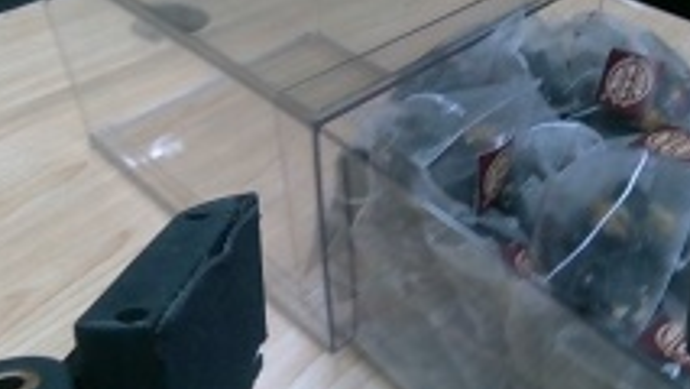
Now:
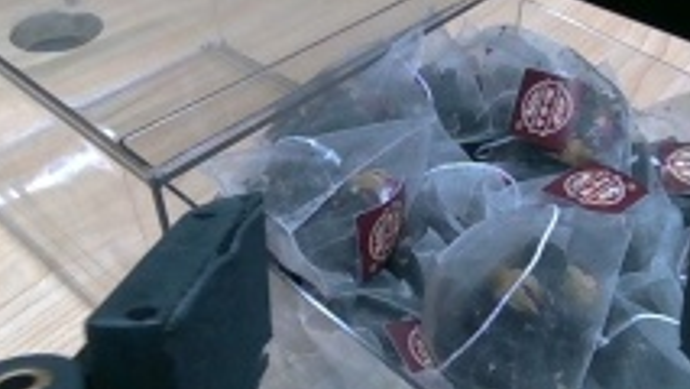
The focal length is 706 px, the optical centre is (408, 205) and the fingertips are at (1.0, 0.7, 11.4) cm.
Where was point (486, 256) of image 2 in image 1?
[584, 191]
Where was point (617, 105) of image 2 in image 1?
[689, 83]
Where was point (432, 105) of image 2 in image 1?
[531, 76]
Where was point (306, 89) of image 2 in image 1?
[423, 61]
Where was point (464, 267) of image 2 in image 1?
[565, 200]
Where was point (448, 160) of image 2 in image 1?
[546, 121]
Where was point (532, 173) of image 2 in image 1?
[617, 134]
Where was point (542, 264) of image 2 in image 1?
[631, 198]
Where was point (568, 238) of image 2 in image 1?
[651, 181]
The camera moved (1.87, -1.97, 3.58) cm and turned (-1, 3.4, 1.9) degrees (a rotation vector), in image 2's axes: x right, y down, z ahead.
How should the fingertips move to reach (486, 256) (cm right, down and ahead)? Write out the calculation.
Match in image 1: (584, 191)
Lens distortion: small
With the camera's turn undone = (584, 191) rotated by (1, -3.4, -1.9) degrees = (539, 174)
Shift in y = 174 - 256 = -82 px
Pixels from centre = 174 - 205 = -31 px
Depth = (focal length * move down - pixels from centre * move ahead) / shift = (706 * (-1.97) - (-31) * 3.58) / (-82) = (-1390.82 - (-110.98)) / (-82) = -1279.84 / (-82) = 15.6 cm
Right of the camera = (x - centre x) * depth / focal length = (486 - 408) * 15.6 / 706 = 1.7 cm
Down from the camera = (y - centre y) * depth / focal length = (256 - 205) * 15.6 / 706 = 1.1 cm
From the fingertips = (right, down, depth) - fingertips = (1.7, 1.1, 15.6) - (1.0, 0.7, 11.4) = (0.7, 0.4, 4.2) cm
Would closing now pinch that exact spot? no
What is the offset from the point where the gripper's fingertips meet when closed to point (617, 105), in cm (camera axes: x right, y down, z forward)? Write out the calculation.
Match in image 1: (689, 83)
Lens distortion: small
With the camera's turn undone = (689, 83) rotated by (1, -3.4, -1.9) degrees = (638, 65)
Shift in y = 65 - 105 = -40 px
Pixels from centre = 65 - 205 = -140 px
Depth = (focal length * move down - pixels from centre * move ahead) / shift = (706 * (-1.97) - (-140) * 3.58) / (-40) = (-1390.82 - (-501.2)) / (-40) = -889.62 / (-40) = 22.2 cm
Right of the camera = (x - centre x) * depth / focal length = (617 - 408) * 22.2 / 706 = 6.6 cm
Down from the camera = (y - centre y) * depth / focal length = (105 - 205) * 22.2 / 706 = -3.1 cm
From the fingertips = (right, down, depth) - fingertips = (6.6, -3.1, 22.2) - (1.0, 0.7, 11.4) = (5.6, -3.8, 10.8) cm
Would closing now pinch that exact spot? no
